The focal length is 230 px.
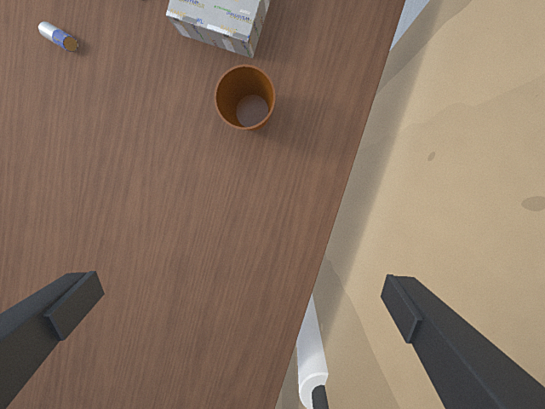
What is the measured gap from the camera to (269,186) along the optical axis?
1.385 feet

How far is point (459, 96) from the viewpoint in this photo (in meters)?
0.282

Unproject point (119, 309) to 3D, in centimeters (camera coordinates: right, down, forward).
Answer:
(-31.6, 21.7, 47.2)

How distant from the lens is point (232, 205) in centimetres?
43.1

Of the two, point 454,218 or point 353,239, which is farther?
point 353,239

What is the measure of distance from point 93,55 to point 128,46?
0.070 m

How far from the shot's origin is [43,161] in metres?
0.449

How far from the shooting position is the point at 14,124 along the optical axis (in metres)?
0.445

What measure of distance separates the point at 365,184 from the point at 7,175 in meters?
0.751

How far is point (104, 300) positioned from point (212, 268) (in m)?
0.242

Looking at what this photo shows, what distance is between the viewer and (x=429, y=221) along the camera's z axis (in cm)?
27.1

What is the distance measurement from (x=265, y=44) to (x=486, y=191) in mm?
385

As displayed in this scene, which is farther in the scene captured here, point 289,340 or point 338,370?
point 289,340

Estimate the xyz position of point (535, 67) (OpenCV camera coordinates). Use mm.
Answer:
(222, -115, 193)

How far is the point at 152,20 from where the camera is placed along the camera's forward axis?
15.96 inches

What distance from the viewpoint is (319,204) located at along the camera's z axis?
419mm

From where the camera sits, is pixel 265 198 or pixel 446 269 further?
pixel 265 198

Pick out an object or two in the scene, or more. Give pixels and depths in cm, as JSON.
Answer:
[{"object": "battery", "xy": [58, 37], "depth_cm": 39.4}, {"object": "cup", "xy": [244, 97], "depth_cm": 40.4}, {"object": "box", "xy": [220, 22], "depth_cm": 35.1}]
